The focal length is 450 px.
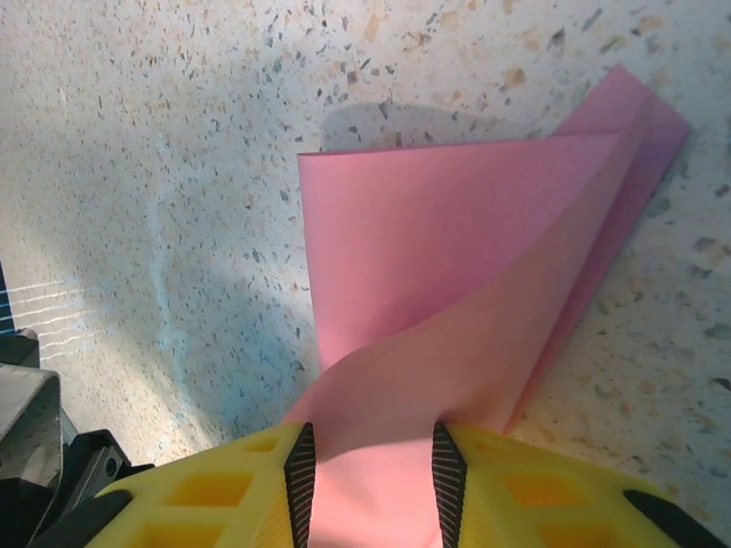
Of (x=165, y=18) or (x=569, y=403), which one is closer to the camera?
(x=569, y=403)

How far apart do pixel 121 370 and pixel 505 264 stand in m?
0.273

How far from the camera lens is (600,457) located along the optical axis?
83 millimetres

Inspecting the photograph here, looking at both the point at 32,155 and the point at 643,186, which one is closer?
the point at 643,186

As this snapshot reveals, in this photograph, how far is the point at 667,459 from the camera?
0.247 feet

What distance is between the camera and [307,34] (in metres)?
0.112

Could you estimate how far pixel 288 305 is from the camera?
142 mm

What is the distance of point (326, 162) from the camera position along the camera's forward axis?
0.107 meters

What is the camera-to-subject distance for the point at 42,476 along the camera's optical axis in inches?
4.59

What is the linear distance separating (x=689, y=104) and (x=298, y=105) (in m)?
0.088

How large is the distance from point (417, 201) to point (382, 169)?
0.44 inches

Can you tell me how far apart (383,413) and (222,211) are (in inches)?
3.72

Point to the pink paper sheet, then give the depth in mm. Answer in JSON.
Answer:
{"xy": [457, 228], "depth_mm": 89}

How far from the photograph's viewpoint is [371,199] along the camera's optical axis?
3.94 inches

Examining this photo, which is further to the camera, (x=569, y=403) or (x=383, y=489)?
(x=383, y=489)

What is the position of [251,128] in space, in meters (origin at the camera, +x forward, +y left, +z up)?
(0.136, 0.035, 0.046)

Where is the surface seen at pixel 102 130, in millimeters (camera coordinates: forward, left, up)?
(220, 132, 74)

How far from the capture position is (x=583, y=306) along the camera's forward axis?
3.11 inches
